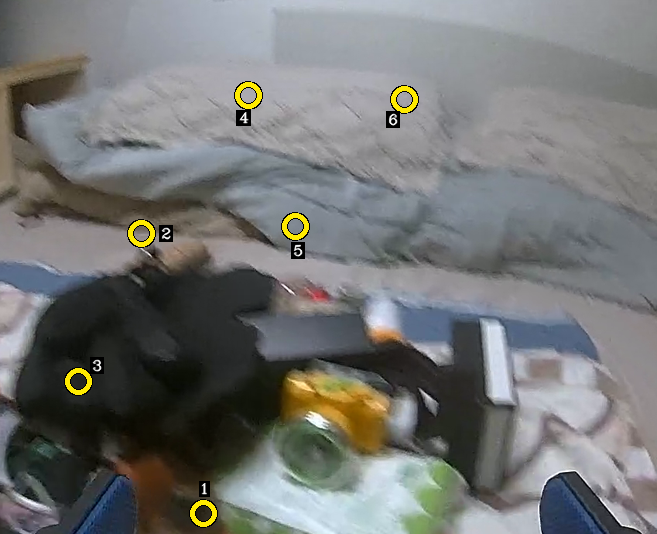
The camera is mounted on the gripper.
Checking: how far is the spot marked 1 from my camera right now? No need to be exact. 242 mm
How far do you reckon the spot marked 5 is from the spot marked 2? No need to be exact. 269 mm
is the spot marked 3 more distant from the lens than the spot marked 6 nope
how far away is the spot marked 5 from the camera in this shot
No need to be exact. 710 mm
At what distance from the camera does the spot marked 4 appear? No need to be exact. 789 mm
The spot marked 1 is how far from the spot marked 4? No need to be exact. 705 mm
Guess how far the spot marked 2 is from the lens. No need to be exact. 760 mm
